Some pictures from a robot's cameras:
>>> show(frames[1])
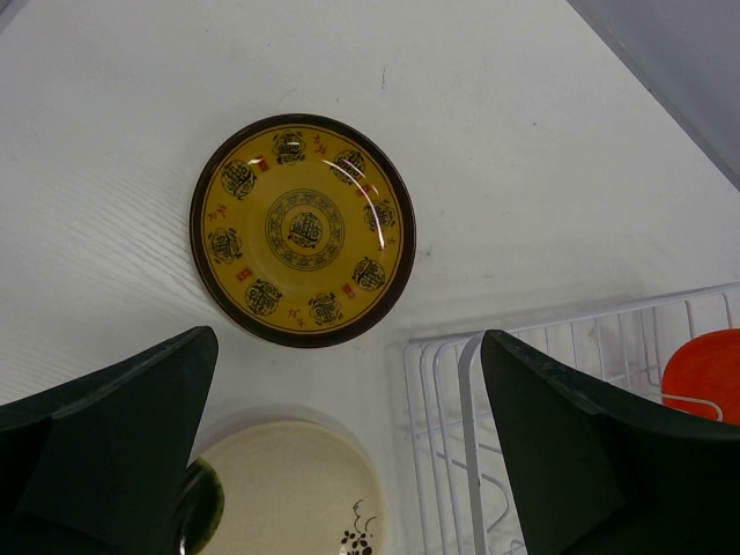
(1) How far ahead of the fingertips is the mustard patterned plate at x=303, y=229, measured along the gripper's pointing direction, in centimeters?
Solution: 13.7 centimeters
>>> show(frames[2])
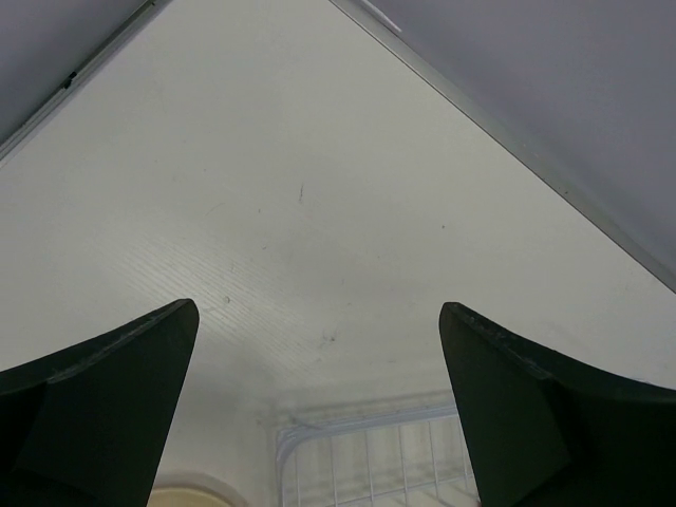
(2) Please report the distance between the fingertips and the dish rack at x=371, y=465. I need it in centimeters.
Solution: 25.9 centimeters
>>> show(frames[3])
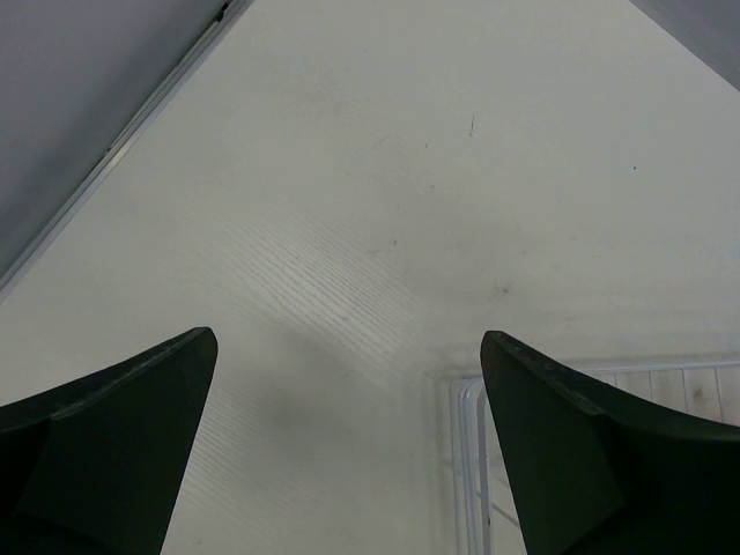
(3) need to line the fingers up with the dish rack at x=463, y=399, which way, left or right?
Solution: Right
